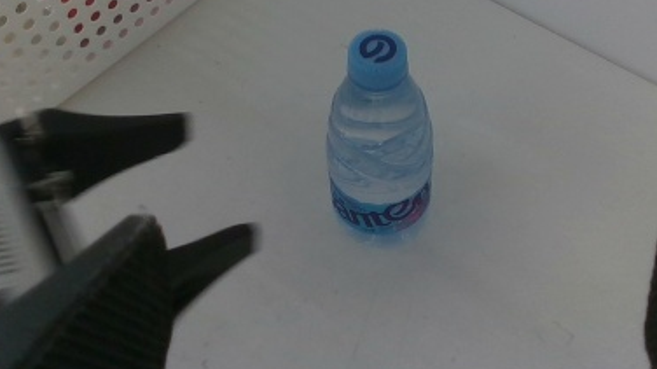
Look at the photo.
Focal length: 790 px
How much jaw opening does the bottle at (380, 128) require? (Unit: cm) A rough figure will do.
6 cm
